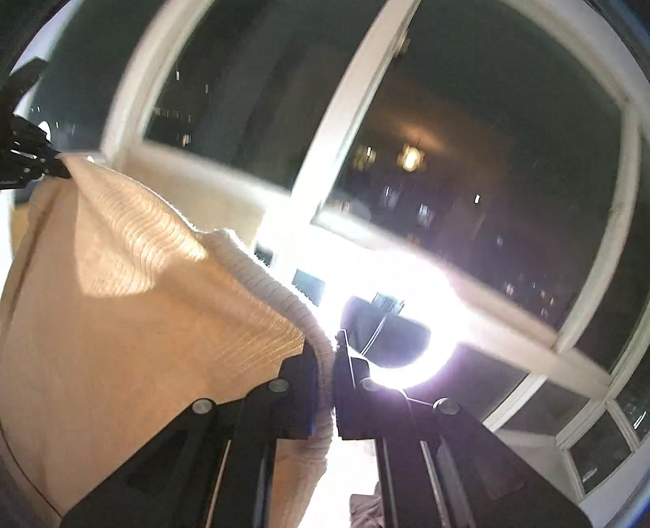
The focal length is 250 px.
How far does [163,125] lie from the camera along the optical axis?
536mm

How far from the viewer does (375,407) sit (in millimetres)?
65

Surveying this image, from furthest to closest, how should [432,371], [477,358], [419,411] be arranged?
[477,358] → [432,371] → [419,411]

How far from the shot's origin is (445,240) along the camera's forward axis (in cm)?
53.0

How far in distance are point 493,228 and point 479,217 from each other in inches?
1.99

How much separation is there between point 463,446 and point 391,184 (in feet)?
1.77

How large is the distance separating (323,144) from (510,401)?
0.98 meters

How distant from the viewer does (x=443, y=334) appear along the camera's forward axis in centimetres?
39.3

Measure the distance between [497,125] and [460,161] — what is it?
16.5cm

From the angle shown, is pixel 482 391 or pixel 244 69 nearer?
pixel 244 69

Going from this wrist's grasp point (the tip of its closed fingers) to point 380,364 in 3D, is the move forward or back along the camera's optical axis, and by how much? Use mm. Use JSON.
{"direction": "forward", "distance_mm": 322}

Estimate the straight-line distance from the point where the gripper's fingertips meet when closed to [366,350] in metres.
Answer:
0.36

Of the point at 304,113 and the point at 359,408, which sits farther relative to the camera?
the point at 304,113

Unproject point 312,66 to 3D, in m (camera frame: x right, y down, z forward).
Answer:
(-0.028, -0.491, 0.454)

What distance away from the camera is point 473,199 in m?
0.50

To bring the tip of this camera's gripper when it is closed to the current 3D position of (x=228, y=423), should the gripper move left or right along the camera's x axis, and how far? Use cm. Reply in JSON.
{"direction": "left", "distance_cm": 3.0}

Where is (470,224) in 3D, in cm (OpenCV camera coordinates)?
(34.4, -10.7, 51.1)

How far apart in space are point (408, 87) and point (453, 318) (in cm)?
51.5

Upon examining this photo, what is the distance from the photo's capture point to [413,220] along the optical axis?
1.740 feet

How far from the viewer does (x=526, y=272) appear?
1.670ft

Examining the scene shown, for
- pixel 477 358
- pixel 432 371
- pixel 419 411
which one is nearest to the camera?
pixel 419 411

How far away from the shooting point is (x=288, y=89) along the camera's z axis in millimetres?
479

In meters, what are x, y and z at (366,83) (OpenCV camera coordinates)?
(0.095, -0.426, 0.447)

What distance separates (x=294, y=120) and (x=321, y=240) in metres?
0.29

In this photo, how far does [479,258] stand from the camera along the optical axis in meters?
0.53

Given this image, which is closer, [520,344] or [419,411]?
[419,411]

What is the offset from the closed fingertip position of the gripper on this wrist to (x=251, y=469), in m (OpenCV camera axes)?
(-0.017, 0.007, -0.089)
